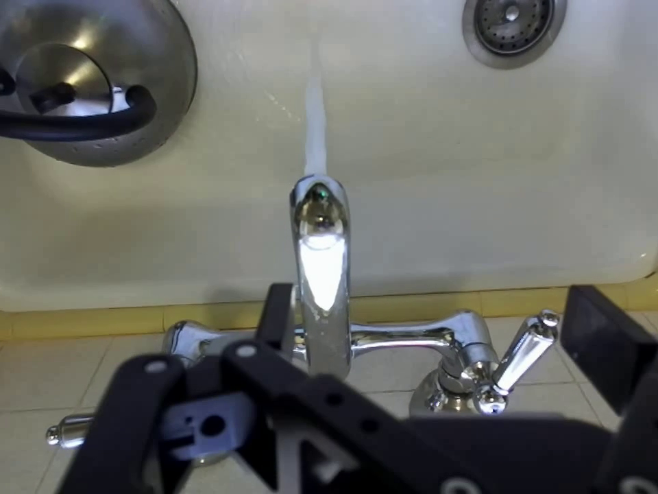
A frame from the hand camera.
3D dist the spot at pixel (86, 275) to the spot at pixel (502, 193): 49.1 cm
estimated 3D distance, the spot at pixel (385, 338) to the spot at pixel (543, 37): 40.0 cm
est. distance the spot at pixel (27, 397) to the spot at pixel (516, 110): 59.1 cm
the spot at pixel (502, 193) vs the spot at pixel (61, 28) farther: the spot at pixel (502, 193)
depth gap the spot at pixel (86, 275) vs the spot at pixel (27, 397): 8.6 cm
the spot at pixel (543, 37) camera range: 55.0 cm
